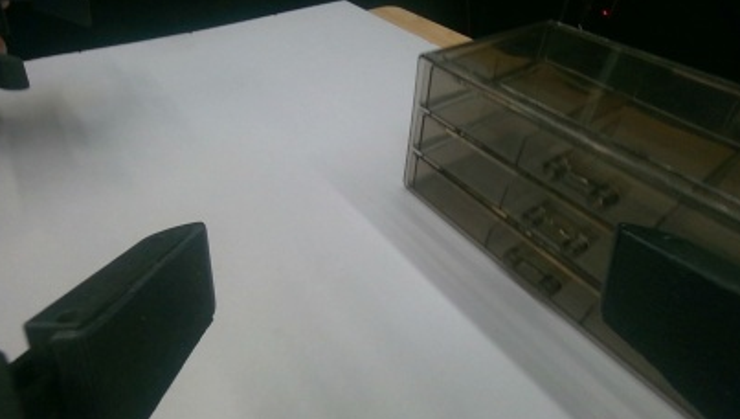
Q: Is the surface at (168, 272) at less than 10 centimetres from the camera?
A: yes
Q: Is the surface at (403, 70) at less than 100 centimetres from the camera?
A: yes
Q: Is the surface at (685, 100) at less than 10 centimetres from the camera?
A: no
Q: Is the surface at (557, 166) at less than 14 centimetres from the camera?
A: no
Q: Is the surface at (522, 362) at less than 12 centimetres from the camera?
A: no
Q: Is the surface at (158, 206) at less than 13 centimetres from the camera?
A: no
